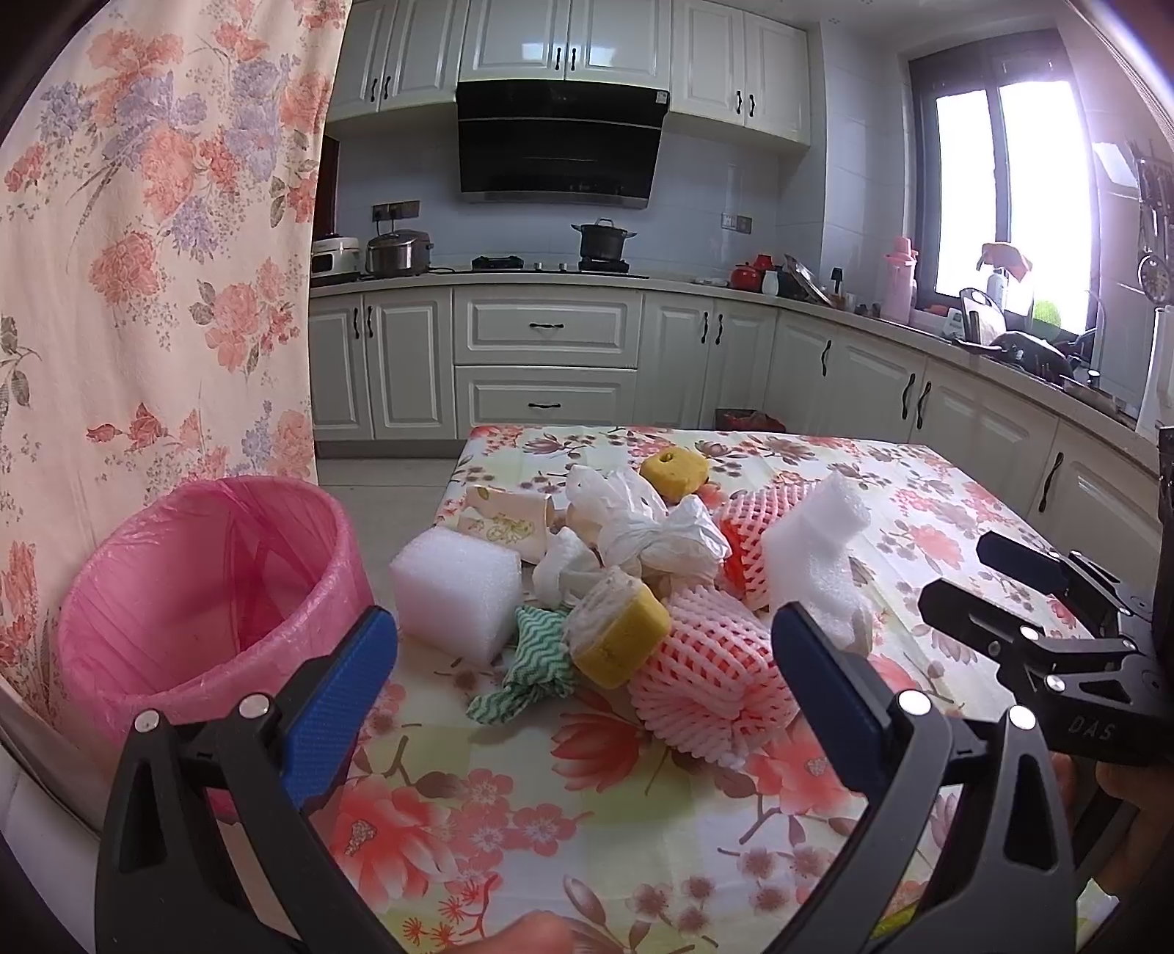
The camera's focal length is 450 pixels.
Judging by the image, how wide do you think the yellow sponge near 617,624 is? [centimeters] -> 5.0
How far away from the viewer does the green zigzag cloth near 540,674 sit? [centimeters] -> 22.1
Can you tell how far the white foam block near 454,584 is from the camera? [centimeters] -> 24.1
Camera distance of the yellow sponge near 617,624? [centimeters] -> 19.9
